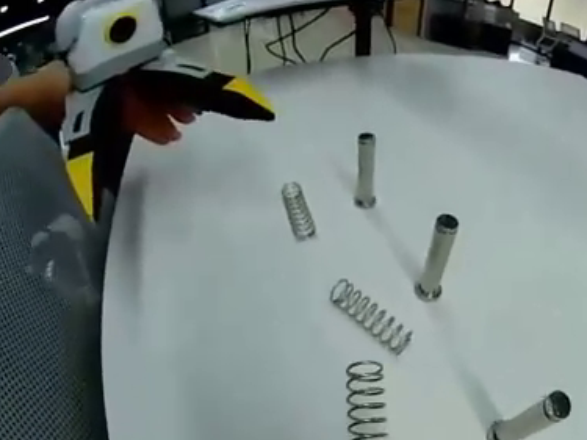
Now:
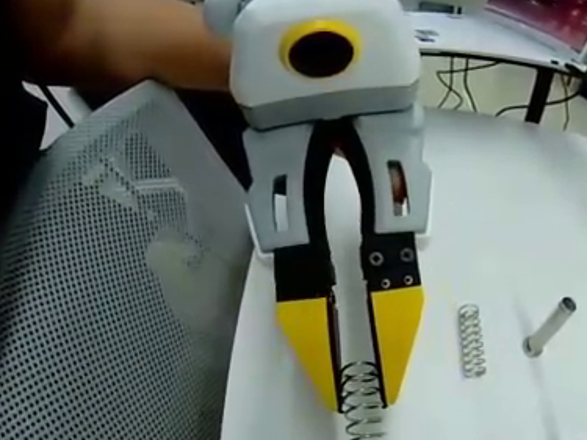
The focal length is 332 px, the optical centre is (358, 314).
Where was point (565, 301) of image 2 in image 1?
[365, 142]
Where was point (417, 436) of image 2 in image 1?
[263, 312]
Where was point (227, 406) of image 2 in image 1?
[100, 353]
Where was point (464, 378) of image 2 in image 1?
[300, 251]
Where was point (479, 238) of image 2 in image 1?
[301, 148]
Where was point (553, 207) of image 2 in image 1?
[377, 108]
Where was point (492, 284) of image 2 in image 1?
[316, 175]
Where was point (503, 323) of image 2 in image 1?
[332, 199]
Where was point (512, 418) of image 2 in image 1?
[361, 269]
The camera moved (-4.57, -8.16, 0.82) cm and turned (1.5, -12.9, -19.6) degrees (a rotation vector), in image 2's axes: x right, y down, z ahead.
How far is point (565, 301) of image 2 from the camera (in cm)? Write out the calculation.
In image 1: (365, 142)
Lens distortion: too large to triangulate
Depth by eye ≈ 17.5 cm
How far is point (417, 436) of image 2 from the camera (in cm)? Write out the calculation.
In image 1: (263, 312)
Lens distortion: too large to triangulate
Depth by eye ≈ 18.9 cm
